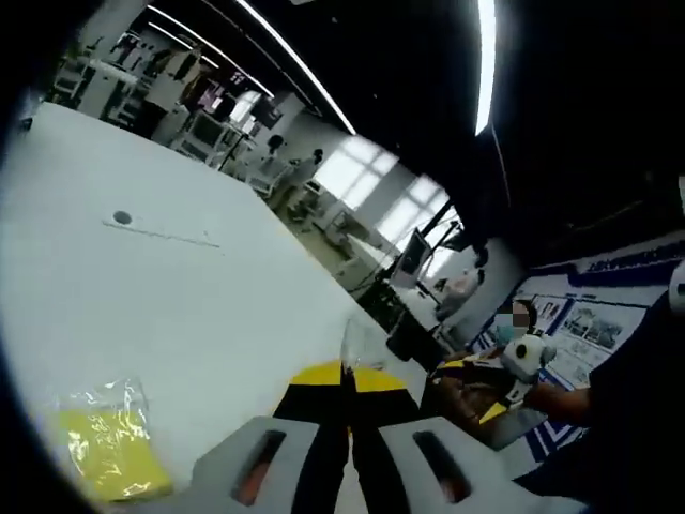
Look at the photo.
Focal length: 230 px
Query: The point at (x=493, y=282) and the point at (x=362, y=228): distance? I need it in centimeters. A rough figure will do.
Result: Just about 304cm.
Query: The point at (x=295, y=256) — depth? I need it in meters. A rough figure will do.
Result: Its depth is about 0.75m.
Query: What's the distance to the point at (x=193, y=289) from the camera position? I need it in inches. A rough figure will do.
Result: About 12in from the camera.
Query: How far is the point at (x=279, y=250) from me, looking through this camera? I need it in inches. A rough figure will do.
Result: Its depth is about 27in.
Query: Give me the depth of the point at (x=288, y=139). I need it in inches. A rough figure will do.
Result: Roughly 225in from the viewpoint.
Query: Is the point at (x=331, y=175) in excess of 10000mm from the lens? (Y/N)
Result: N.
